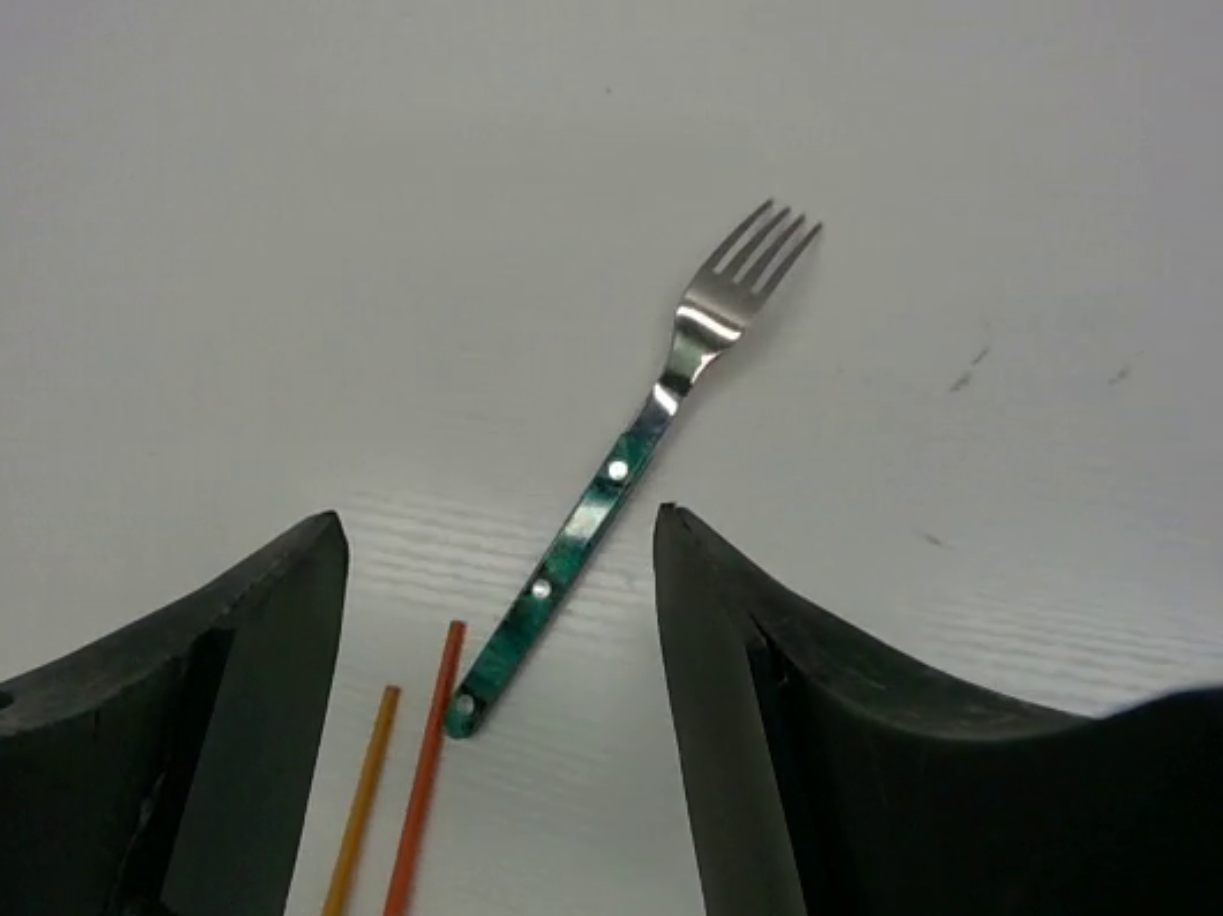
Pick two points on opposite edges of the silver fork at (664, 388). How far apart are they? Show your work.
True size: about 20.8 cm
Edge pixels: (453, 697), (788, 208)
Size in pixels = sqrt((788 - 453)^2 + (697 - 208)^2) = 593 px
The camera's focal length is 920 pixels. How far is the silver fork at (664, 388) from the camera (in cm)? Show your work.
Depth = focal length * true size / size in pixels = 920 * 20.8 / 593 = 32.3 cm
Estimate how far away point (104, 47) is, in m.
0.461
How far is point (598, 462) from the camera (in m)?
0.326
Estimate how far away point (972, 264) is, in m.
0.310
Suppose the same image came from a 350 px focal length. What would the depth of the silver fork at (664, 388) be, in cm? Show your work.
Depth = focal length * true size / size in pixels = 350 * 20.8 / 593 = 12.3 cm
